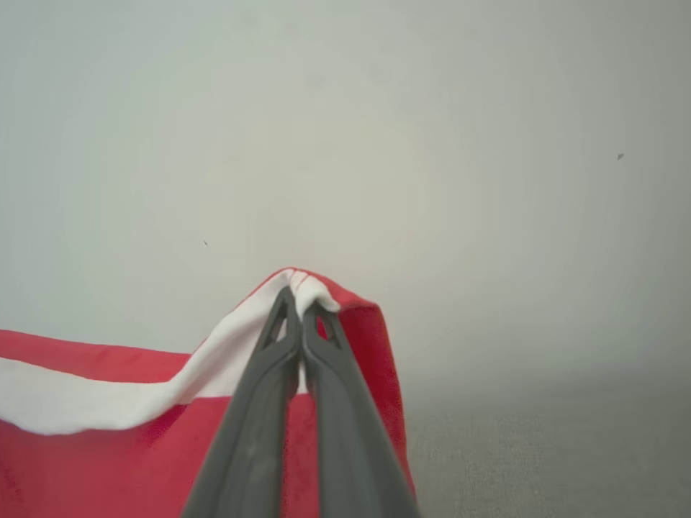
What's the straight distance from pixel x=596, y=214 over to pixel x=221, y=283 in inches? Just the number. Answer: 21.8
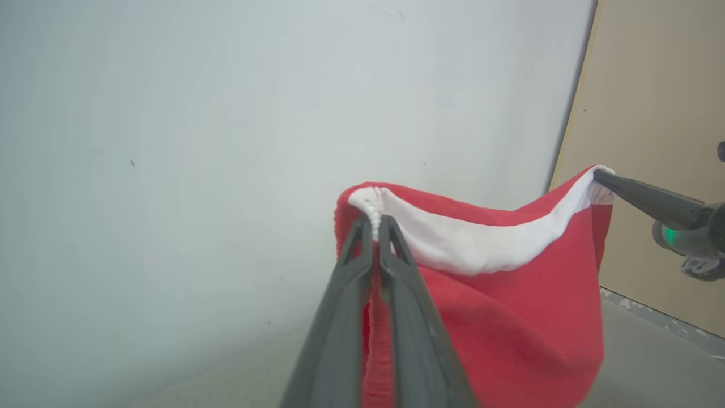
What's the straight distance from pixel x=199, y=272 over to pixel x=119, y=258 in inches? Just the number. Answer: 4.2
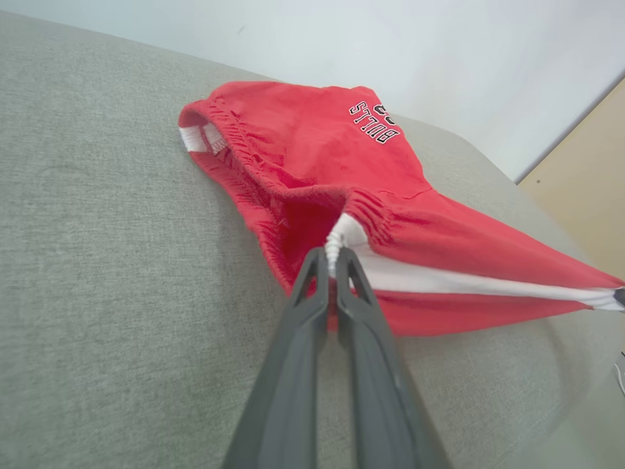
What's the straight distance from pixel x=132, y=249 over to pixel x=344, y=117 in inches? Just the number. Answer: 9.7
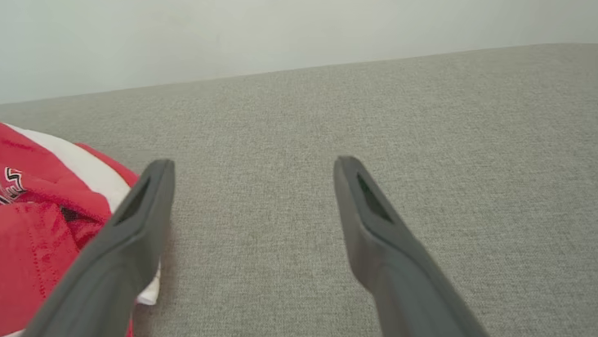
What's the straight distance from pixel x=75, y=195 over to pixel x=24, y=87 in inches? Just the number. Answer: 24.2
